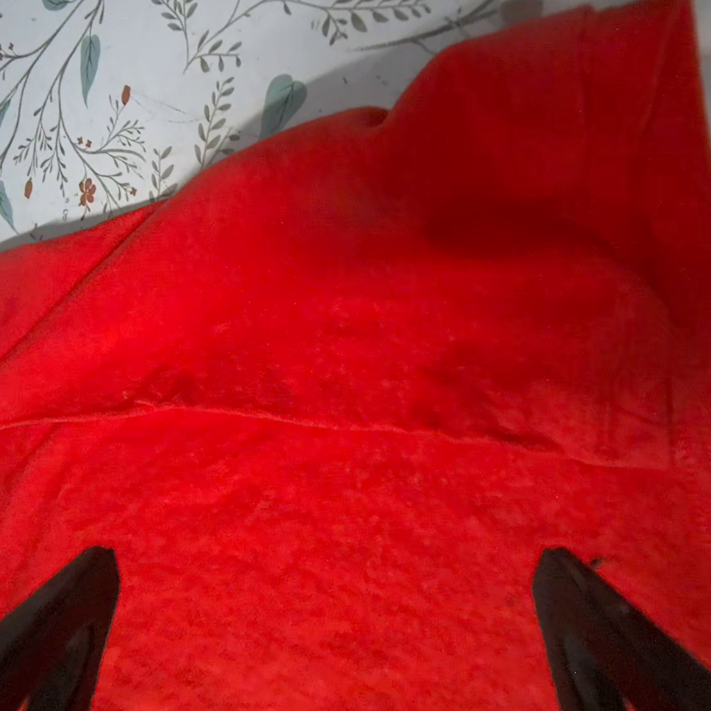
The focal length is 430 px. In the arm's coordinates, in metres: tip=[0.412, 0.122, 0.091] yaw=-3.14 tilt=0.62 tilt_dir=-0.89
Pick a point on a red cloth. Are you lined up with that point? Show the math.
Red cloth: pixel (385, 368)
Spot straight below the gripper: (406, 466)
Gap right in the picture ≈ -0.007 m
Gap up in the picture ≈ 0.036 m
Picture right, in the arm's axes = (cos(yaw), sin(yaw)) = (cos(-3.14), sin(-3.14)) = (-1.000, -0.002)
Picture up, in the arm's axes = (-sin(yaw), cos(yaw)) = (0.002, -1.000)
Move = gap right × picture right + gap up × picture up = -0.007 × (-1.000, -0.002) + 0.036 × (0.002, -1.000) = (0.007, -0.036) m
Goal = tip + move = (0.412, 0.122) + (0.007, -0.036) = (0.419, 0.086) m
Distance to move = √(0.007² + (-0.036)²) = 0.037 m
Lined up (within 0.02 m)? 0.037 ≥ 0.02, so no
